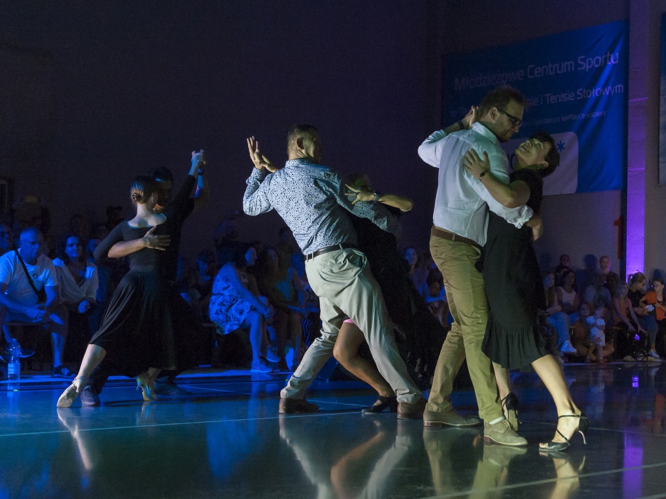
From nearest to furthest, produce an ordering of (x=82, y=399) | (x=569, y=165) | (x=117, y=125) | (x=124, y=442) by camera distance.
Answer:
1. (x=124, y=442)
2. (x=82, y=399)
3. (x=117, y=125)
4. (x=569, y=165)

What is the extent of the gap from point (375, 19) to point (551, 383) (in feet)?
42.9

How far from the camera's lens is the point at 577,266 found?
51.2ft

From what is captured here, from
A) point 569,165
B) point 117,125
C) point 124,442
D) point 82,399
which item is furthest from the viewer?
point 569,165

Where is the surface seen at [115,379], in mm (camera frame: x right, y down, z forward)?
(-1880, 1119, 7860)

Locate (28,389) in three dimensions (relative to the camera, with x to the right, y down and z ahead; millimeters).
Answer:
(-2181, 1003, 6536)

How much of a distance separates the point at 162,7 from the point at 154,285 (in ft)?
27.9

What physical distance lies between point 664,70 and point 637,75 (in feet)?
1.44

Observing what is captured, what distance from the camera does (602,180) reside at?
1505cm

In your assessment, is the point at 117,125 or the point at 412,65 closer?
the point at 117,125

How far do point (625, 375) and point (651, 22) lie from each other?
25.7 ft

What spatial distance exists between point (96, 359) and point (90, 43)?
8.06 metres

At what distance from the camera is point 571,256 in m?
15.7

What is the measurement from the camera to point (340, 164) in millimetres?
15339

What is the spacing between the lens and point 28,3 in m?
11.7

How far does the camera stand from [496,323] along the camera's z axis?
4002 millimetres

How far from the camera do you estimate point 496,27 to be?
16.7 m

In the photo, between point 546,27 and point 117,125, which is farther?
point 546,27

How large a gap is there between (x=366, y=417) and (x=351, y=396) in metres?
1.35

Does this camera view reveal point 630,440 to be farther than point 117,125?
No

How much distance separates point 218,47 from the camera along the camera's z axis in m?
13.8

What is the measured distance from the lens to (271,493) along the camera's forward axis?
9.22ft

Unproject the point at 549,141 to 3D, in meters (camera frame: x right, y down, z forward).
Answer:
(1.00, -0.50, 4.17)
